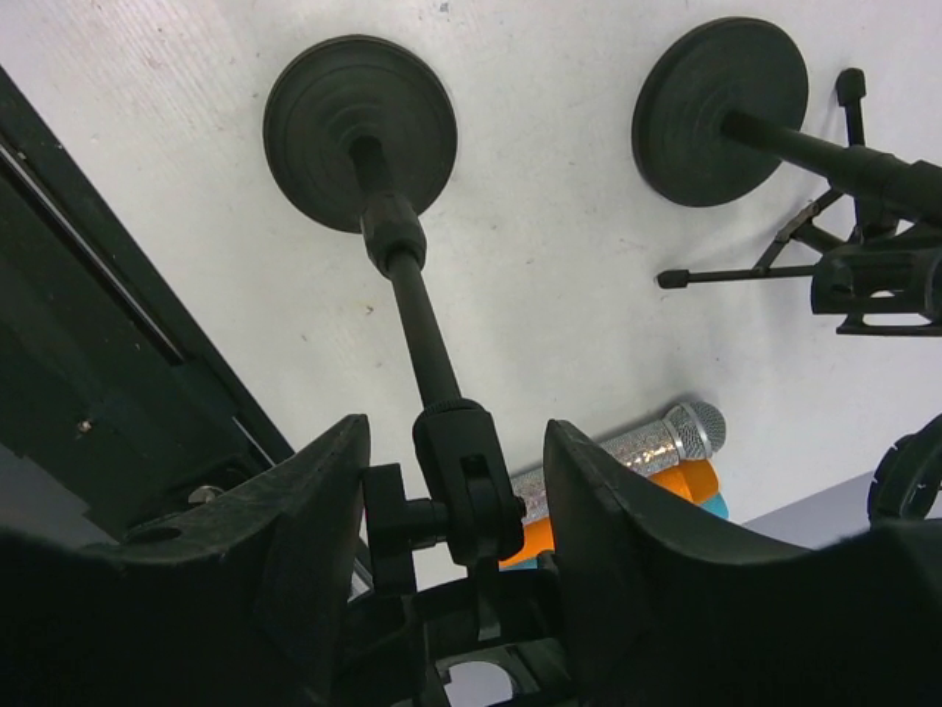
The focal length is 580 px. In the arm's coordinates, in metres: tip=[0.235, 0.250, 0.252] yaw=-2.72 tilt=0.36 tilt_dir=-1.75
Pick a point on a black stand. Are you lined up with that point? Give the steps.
Black stand: pixel (711, 136)
Spot straight below the gripper: (456, 424)
Offset right in the picture ≈ 0.209 m
Offset up in the picture ≈ 0.016 m
Picture right, in the arm's axes = (cos(yaw), sin(yaw)) = (cos(-2.72), sin(-2.72)) = (-0.912, -0.409)
Picture up, in the arm's axes = (-sin(yaw), cos(yaw)) = (0.409, -0.912)
Move = offset right * picture right + offset up * picture up = 0.209 * (-0.912, -0.409) + 0.016 * (0.409, -0.912) = (-0.184, -0.100) m
New position = tip + move = (0.235, 0.250) + (-0.184, -0.100) = (0.051, 0.150) m
Distance to move = sqrt((-0.184)^2 + (-0.100)^2) = 0.209 m
Lined up (within 0.02 m)? 0.209 >= 0.02, so no
